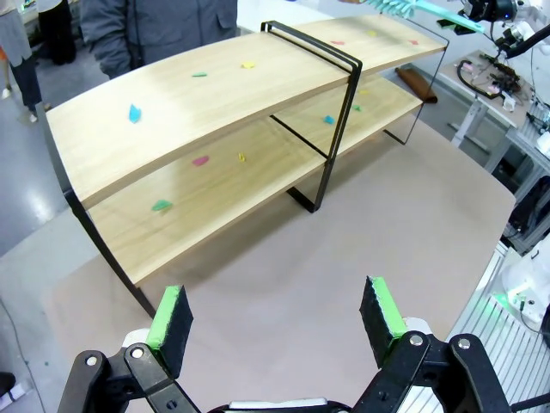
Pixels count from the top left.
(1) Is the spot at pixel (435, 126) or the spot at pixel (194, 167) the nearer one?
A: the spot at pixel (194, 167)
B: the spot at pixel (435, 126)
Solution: A: the spot at pixel (194, 167)
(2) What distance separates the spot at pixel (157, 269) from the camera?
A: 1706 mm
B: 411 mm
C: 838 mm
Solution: B: 411 mm
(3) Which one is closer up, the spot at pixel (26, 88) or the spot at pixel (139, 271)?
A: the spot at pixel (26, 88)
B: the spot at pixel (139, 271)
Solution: B: the spot at pixel (139, 271)
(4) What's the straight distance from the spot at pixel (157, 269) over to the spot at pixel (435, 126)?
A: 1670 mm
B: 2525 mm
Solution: B: 2525 mm
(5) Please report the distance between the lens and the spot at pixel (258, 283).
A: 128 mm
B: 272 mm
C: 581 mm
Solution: C: 581 mm
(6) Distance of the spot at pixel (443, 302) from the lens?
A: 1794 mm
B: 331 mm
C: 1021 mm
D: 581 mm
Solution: D: 581 mm
